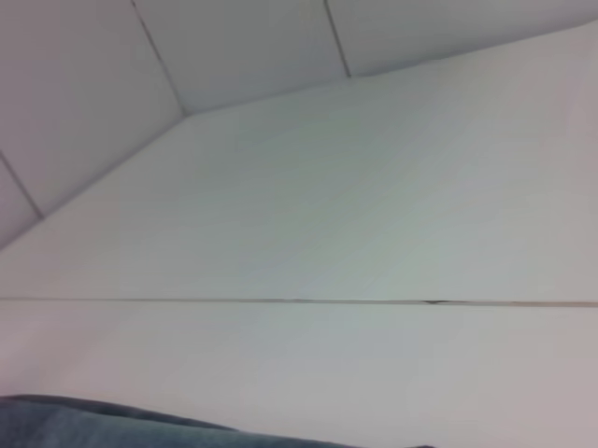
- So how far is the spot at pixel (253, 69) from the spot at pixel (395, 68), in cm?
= 27
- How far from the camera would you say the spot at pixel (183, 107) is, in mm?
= 1167
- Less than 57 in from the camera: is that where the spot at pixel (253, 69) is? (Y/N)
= Y.
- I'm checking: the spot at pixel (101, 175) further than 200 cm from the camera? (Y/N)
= N.
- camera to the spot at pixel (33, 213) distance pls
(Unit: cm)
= 90
